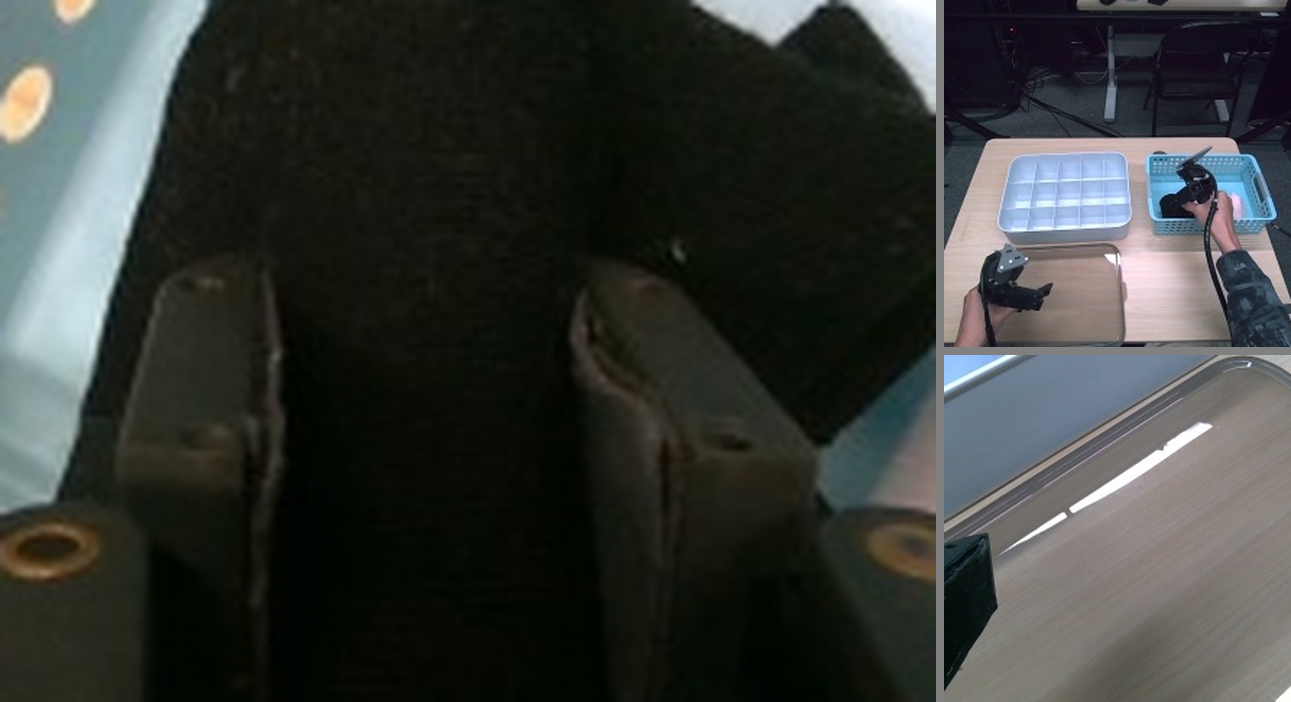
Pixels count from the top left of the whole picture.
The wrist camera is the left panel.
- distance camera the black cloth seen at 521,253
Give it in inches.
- 4.1 inches.
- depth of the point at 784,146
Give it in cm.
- 12.0 centimetres.
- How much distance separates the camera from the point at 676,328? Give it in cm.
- 9.4 centimetres.
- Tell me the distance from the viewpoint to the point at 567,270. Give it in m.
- 0.107 metres.
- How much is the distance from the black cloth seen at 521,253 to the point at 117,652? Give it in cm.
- 5.3 centimetres.
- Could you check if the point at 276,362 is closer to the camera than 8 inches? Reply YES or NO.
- YES.
